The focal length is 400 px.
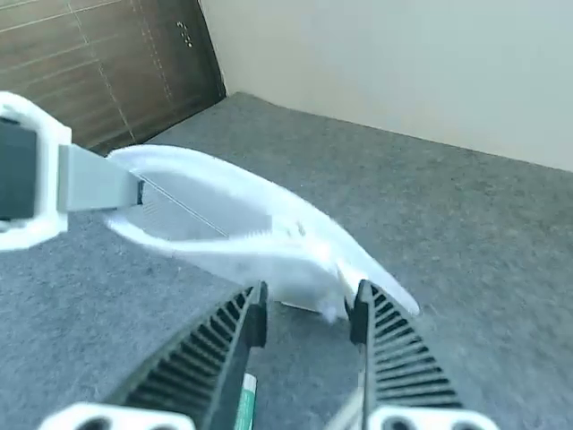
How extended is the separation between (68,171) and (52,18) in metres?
0.557

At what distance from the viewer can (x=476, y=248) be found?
35.6cm

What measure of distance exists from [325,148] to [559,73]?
262 mm

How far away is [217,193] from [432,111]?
0.390 m

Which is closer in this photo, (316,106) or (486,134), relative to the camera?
(486,134)

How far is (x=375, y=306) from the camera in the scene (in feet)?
0.374

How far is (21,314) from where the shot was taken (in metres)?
0.393

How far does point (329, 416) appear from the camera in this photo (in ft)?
0.887

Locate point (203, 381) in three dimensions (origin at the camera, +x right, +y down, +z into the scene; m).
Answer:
(-0.020, 0.036, 0.087)

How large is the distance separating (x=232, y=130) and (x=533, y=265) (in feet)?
1.469

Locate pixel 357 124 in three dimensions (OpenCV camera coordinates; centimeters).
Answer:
(8.6, -12.6, 56.2)

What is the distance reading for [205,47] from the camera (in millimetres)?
718

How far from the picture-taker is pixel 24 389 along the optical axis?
12.90 inches

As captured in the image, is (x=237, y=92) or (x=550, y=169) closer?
(x=550, y=169)

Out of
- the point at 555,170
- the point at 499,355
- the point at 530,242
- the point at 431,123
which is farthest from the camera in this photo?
the point at 431,123

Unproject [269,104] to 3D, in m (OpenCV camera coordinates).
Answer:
(-0.045, -0.185, 0.673)

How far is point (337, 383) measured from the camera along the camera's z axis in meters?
0.287

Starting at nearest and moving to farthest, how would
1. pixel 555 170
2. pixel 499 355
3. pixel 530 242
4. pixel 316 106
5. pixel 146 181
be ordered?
pixel 146 181
pixel 499 355
pixel 530 242
pixel 555 170
pixel 316 106

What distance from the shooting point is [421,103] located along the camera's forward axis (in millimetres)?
499

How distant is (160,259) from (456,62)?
0.379 metres

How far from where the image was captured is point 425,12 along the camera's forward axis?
429 millimetres

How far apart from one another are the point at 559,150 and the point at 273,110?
1.308 feet
